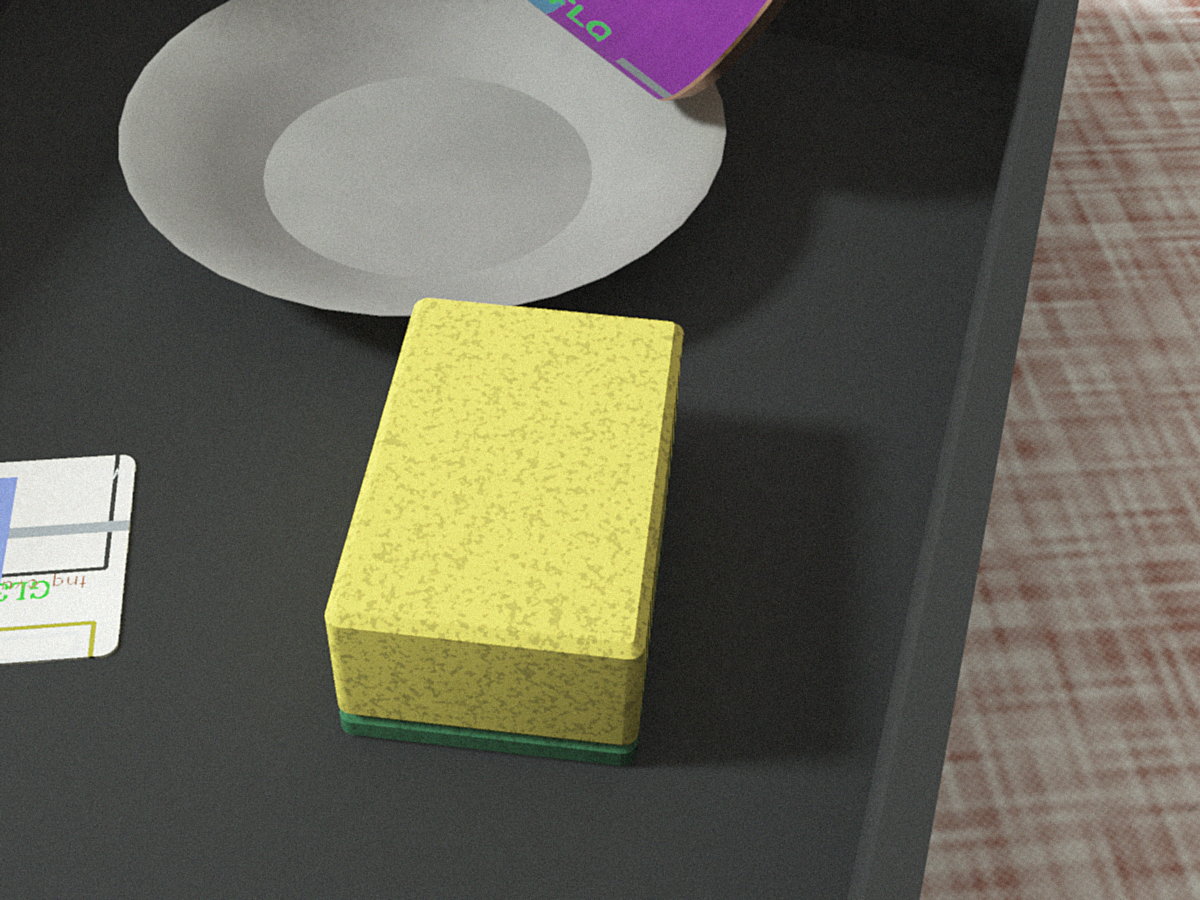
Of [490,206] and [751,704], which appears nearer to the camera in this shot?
[751,704]

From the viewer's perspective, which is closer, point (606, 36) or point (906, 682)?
point (906, 682)

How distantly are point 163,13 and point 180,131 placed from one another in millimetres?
82

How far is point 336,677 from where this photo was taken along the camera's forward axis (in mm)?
305

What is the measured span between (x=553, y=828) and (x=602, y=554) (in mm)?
51

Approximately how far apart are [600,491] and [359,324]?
0.354 ft

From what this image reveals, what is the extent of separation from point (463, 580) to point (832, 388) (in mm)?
124

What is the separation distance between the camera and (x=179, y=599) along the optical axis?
0.340 metres

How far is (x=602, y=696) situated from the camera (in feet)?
0.980

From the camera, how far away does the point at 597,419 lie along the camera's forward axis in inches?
12.86

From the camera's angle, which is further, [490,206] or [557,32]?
[557,32]

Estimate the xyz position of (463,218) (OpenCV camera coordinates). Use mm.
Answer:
(-34, -58, 419)

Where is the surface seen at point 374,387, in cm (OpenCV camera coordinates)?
(-5.2, -1.4, 38.3)

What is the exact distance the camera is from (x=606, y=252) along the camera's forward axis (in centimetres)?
39.1

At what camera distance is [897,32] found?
18.69 inches

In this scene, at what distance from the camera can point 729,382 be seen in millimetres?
387

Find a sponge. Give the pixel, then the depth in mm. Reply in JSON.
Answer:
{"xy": [510, 534], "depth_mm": 306}

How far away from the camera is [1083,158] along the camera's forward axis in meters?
0.455
